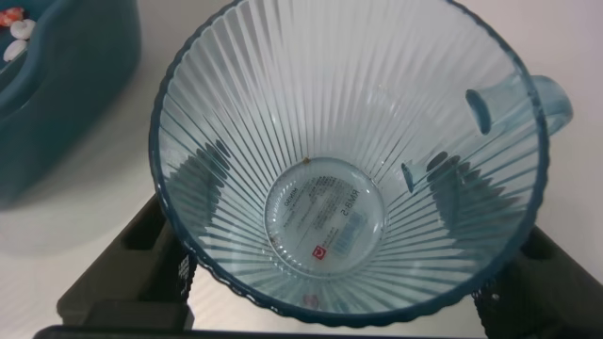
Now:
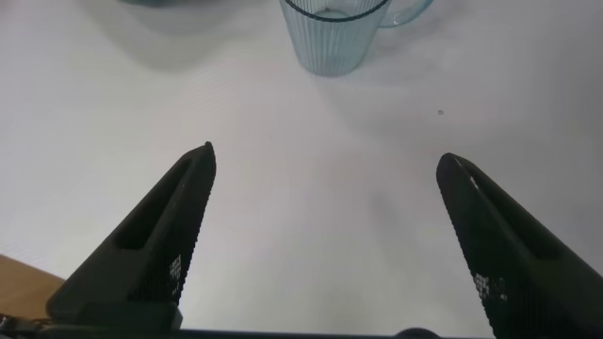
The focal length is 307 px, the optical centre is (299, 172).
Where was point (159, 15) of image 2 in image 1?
[18, 215]
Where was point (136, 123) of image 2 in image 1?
out of view
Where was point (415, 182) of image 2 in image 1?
out of view
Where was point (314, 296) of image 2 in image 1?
out of view
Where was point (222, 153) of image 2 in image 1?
out of view
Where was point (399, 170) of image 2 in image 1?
out of view
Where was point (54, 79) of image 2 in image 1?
out of view
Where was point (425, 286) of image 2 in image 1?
out of view
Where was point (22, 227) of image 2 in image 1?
out of view
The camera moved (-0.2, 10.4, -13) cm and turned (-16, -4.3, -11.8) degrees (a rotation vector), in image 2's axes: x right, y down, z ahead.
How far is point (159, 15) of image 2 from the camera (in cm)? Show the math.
Same point in image 1: (18, 215)
Lens distortion: small
Without the rotation = (18, 215) rotated by (16, 4.3, 11.8) degrees = (57, 75)
Disparity in x = 57 − 159 = -102 px
Pixels from centre = 57 − 299 = -242 px
Depth = (focal length × move right − pixels from centre × move ahead) / disparity = (307 × (-0.2) − (-242) × (-13)) / (-102) = (-61.4 − 3146) / (-102) = -3207.4 / (-102) = 31.4 cm
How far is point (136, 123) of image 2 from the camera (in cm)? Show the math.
Same point in image 1: out of view, so can't triangulate
Estimated depth ≈ 30.2 cm
